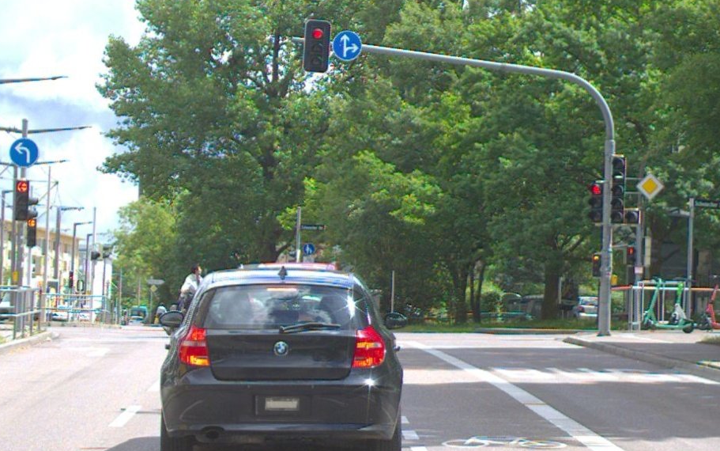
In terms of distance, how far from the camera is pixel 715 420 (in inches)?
1006

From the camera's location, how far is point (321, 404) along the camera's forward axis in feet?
60.3

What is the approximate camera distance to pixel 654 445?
22122mm

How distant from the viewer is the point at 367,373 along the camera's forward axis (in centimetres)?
1843

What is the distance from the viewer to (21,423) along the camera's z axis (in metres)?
23.8

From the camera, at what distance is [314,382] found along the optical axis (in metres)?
18.3

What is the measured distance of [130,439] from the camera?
2190 centimetres
